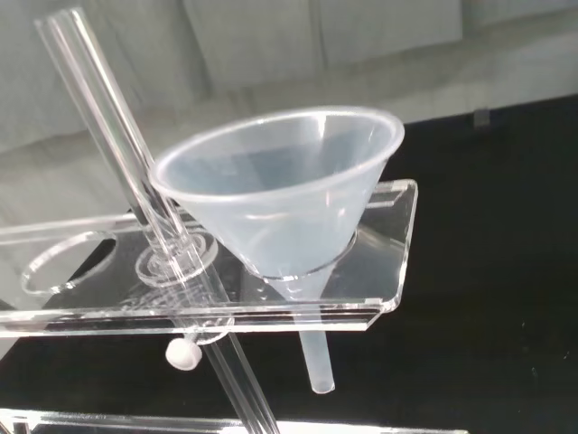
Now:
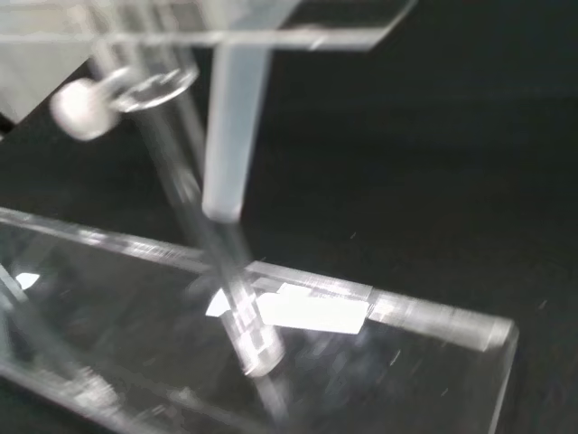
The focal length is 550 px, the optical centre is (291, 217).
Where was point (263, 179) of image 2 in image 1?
[257, 373]
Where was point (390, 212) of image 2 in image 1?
[366, 405]
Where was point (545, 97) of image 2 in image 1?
[488, 283]
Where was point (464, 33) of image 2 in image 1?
[418, 217]
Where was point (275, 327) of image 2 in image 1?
out of view
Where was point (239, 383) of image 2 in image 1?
out of view
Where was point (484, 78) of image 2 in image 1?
[437, 264]
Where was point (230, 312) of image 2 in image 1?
out of view
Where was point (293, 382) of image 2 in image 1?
out of view
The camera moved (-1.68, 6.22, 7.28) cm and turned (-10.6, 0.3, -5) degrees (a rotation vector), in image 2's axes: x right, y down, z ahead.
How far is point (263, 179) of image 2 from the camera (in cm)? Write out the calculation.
Match in image 1: (257, 373)
Lens distortion: small
Corrected for the turn = (257, 373) rotated by (10.6, -0.3, 5) degrees = (247, 264)
Parallax in y = 264 - 179 = 85 px
Pixels from centre = 264 - 217 = 47 px
Depth = (focal length · move down - pixels from centre · move ahead) / parallax = (550 · 6.22 - 47 · 7.28) / 85 = (3421 - 342.16) / 85 = 3078.84 / 85 = 36.2 cm
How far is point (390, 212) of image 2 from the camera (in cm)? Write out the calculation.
Match in image 1: (366, 405)
Lens distortion: small
Corrected for the turn = (366, 405) rotated by (10.6, -0.3, 5) degrees = (348, 302)
Parallax in y = 302 - 212 = 90 px
Pixels from centre = 302 - 217 = 85 px
Depth = (focal length · move down - pixels from centre · move ahead) / parallax = (550 · 6.22 - 85 · 7.28) / 90 = (3421 - 618.8) / 90 = 2802.2 / 90 = 31.1 cm
